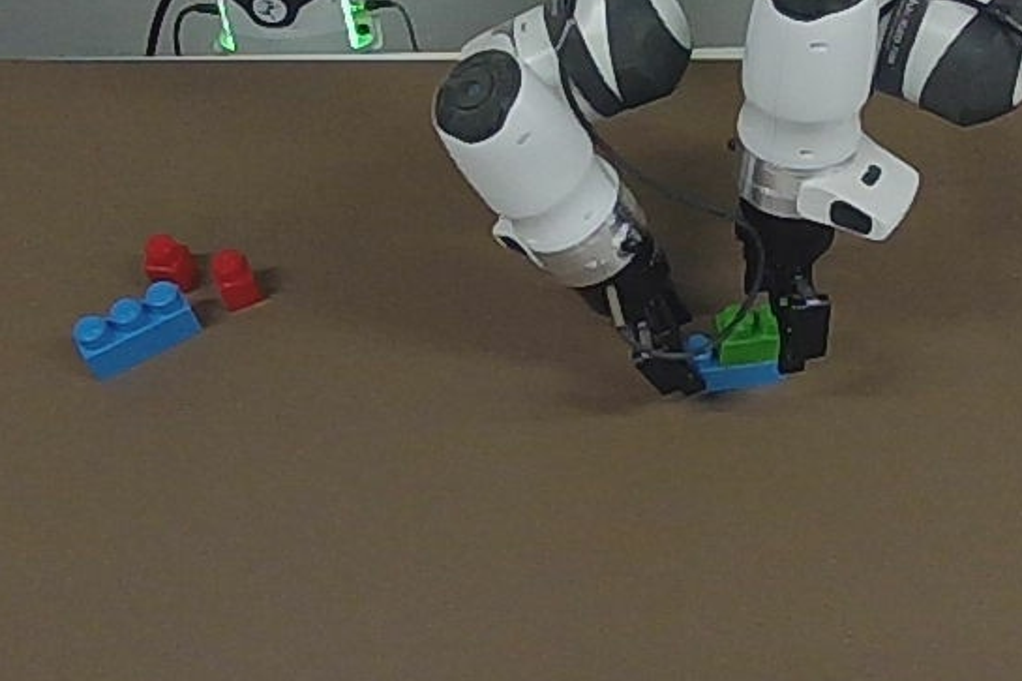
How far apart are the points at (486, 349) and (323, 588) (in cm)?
24.5
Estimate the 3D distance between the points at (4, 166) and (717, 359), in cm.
73.4
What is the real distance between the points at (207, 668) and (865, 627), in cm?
49.8
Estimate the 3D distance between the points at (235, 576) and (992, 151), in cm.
81.2
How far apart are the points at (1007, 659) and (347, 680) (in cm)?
49.8
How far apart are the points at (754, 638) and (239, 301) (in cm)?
54.4
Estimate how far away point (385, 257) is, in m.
1.081
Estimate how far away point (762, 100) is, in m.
0.769
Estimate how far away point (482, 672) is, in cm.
86.1
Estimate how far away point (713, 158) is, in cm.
116.8
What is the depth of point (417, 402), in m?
0.993
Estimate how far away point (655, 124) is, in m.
1.191
